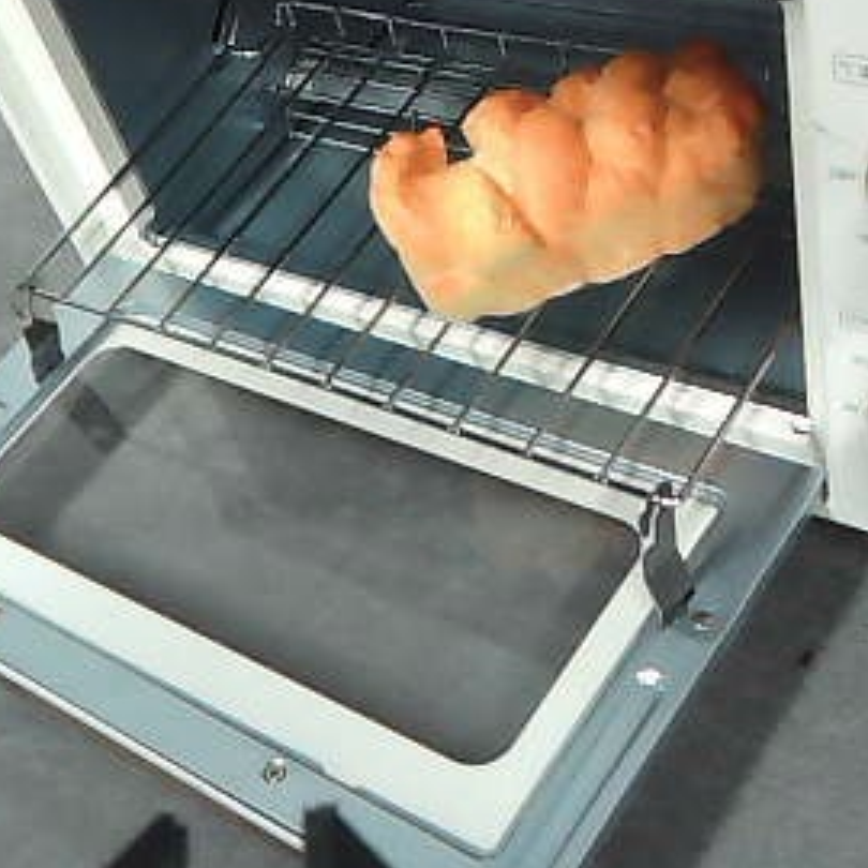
[request] To pick up the bread at (593, 178), how wide is it across in mm?
[reply] 52 mm
[request] Tell me the distance between the camera and the oven at (380, 557). Give it in mm.
[reply] 483 mm
[request] Find the distance between the rack at (229, 236) and the camera. Give it in mm.
[reply] 547 mm
[request] Estimate the actual length of the bread at (593, 178). Give it in mm.
[reply] 100 mm
